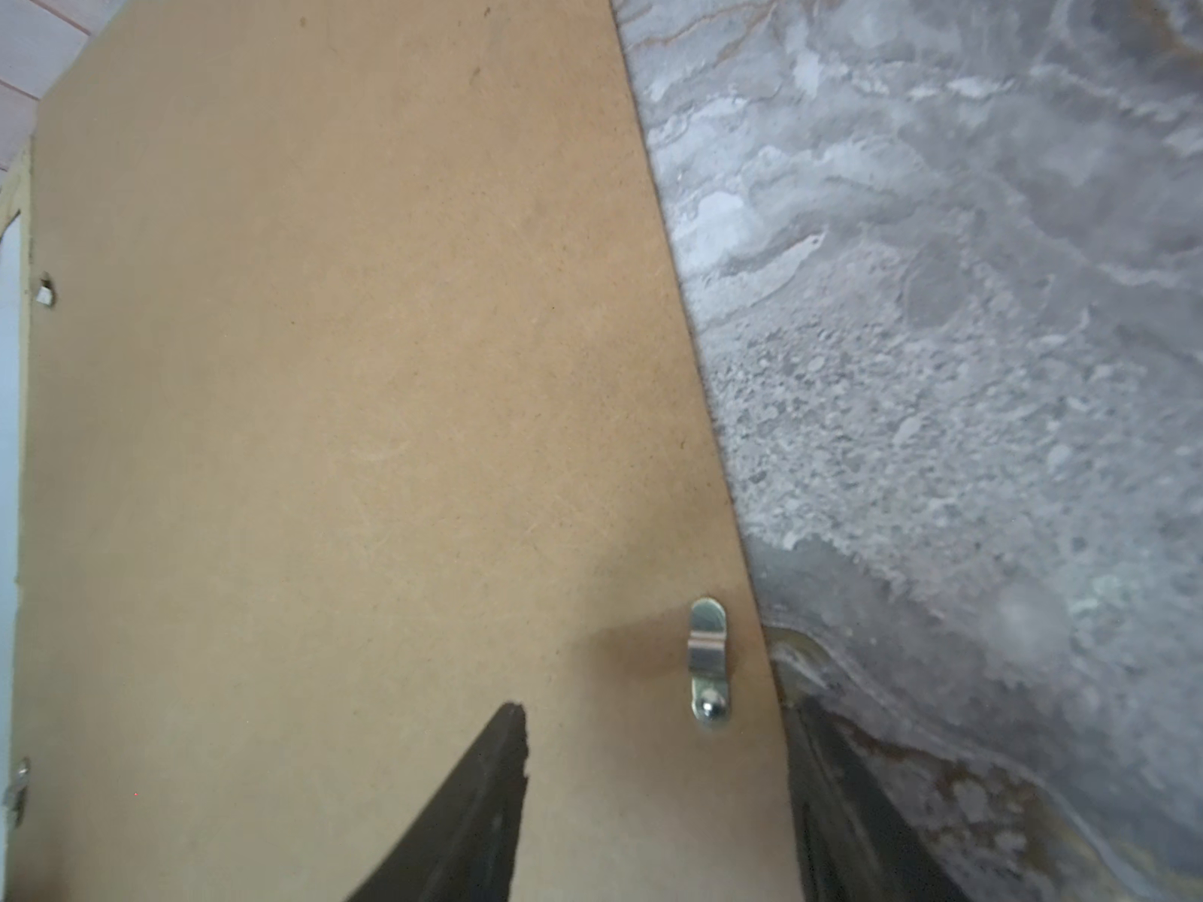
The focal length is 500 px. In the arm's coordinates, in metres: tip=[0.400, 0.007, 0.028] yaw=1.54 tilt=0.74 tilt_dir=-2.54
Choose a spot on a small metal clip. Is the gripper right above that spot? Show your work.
Small metal clip: at (705, 618)
Where the gripper would land: (674, 707)
Gap right in the picture ≈ 0.006 m
Gap up in the picture ≈ 0.017 m
Picture right, in the arm's axes = (cos(yaw), sin(yaw)) = (cos(1.54), sin(1.54)) = (0.031, 1.000)
Picture up, in the arm's axes = (-sin(yaw), cos(yaw)) = (-1.000, 0.031)
Move = gap right × picture right + gap up × picture up = 0.006 × (0.031, 1.000) + 0.017 × (-1.000, 0.031) = (-0.017, 0.007) m
Goal = tip + move = (0.400, 0.007) + (-0.017, 0.007) = (0.383, 0.014) m
Distance to move = √((-0.017)² + 0.007²) = 0.018 m
Lined up (within 0.02 m)? 0.018 < 0.02, so yes
